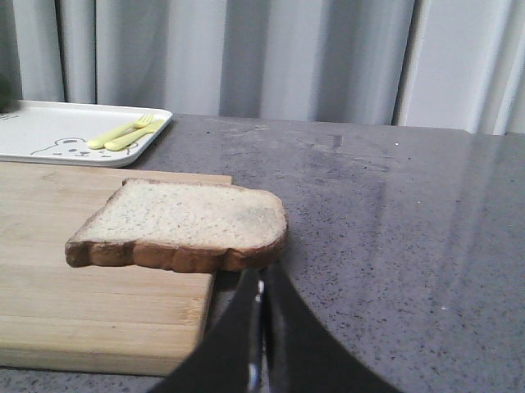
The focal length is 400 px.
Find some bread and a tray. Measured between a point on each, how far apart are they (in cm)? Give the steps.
Bread: pixel (179, 227), depth ≈ 27.9 cm
Tray: pixel (46, 133), depth ≈ 55.6 cm
Gap across the image ≈ 25.7 cm
Depth gap = 55.6 − 27.9 = 27.7 cm
Straight-line distance = √(gap across the image² + depth gap²) = √(25.7² + 27.7²) = 37.8 cm
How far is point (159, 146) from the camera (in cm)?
54.0
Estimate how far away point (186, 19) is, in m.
0.691
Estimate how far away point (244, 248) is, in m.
0.260
